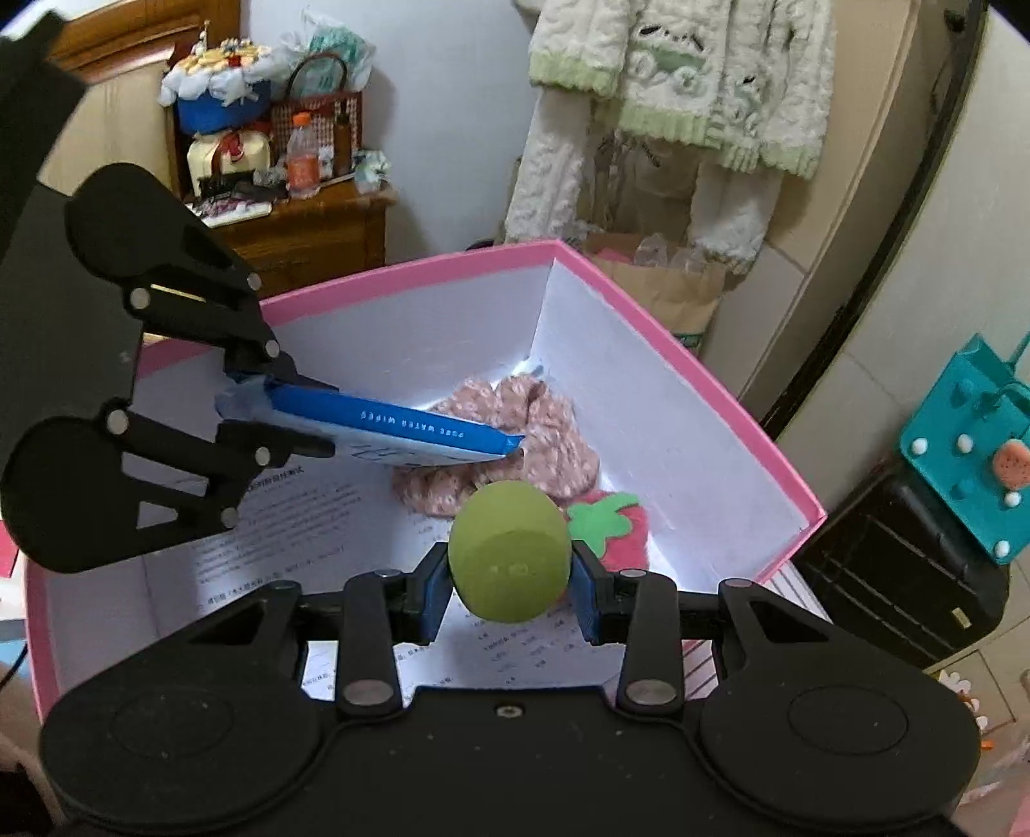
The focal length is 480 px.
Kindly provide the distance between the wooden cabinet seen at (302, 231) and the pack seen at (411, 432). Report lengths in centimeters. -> Roughly 82.6 cm.
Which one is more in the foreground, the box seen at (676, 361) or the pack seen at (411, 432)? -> The nearer one is the pack.
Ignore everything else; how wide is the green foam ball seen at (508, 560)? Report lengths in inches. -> Roughly 1.4 in.
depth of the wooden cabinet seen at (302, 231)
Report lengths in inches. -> I'd say 31.6 in.
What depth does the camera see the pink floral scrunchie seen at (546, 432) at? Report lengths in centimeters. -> The depth is 25.2 cm.
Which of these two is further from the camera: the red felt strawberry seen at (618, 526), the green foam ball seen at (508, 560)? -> The farther one is the red felt strawberry.
